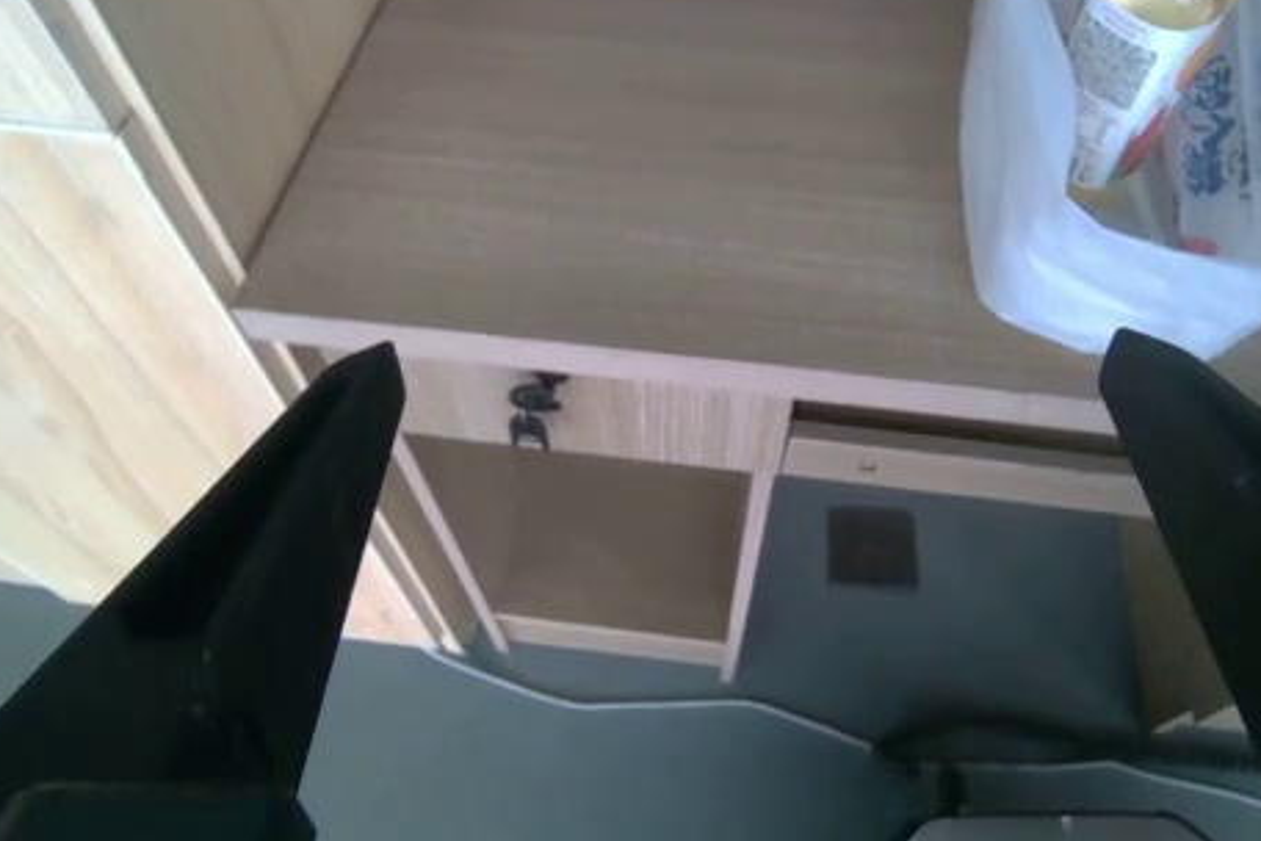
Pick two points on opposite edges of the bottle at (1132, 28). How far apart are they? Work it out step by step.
True span ≈ 6.4 cm
Edges: (1086, 5), (1202, 64)
Apparent span = √((1202 - 1086)² + (64 - 5)²) = 130 px
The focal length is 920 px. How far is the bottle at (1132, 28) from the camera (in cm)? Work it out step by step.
Depth = focal length × true span / apparent span = 920 × 6.4 / 130 = 45.3 cm
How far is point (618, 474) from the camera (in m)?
1.06
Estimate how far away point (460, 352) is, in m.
0.48
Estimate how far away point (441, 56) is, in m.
0.59
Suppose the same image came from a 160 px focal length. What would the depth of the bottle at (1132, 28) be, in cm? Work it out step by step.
Depth = focal length × true span / apparent span = 160 × 6.4 / 130 = 7.9 cm
